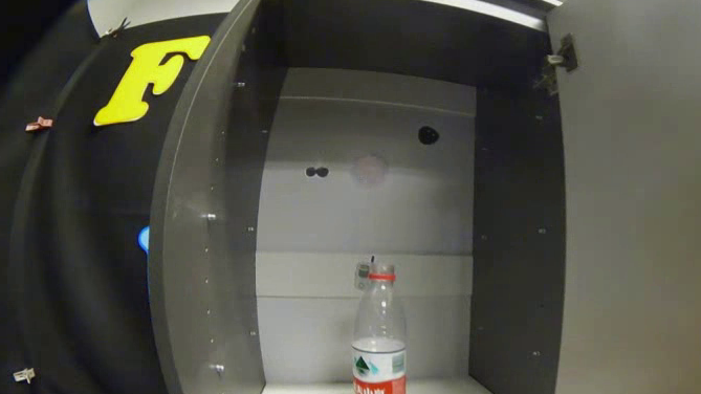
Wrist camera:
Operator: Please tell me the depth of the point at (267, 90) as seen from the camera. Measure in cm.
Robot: Roughly 49.4 cm
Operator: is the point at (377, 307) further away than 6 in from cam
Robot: Yes
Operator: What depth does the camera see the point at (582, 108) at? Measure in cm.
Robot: Roughly 26.5 cm
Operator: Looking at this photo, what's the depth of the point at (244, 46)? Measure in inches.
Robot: Roughly 13.0 in
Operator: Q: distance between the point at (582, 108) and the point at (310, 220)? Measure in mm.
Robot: Roughly 418 mm
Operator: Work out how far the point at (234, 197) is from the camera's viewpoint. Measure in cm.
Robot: Roughly 40.3 cm
